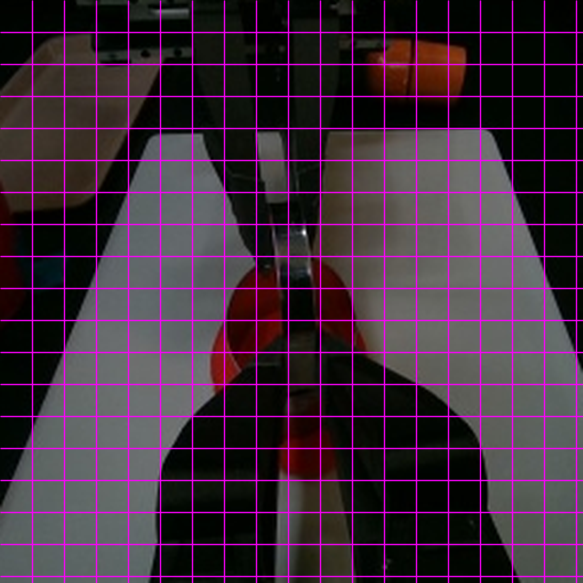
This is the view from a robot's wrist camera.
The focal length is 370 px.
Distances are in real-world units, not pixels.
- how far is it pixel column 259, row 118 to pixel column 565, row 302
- 230mm
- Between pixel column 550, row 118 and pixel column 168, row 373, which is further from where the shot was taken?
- Pixel column 550, row 118
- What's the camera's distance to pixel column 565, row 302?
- 196mm
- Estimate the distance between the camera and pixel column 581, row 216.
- 226mm
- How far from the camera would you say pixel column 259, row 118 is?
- 303mm
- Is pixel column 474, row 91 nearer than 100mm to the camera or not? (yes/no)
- No
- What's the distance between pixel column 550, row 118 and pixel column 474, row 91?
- 58mm
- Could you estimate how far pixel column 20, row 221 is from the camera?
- 257mm
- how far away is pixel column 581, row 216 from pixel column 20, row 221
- 368mm
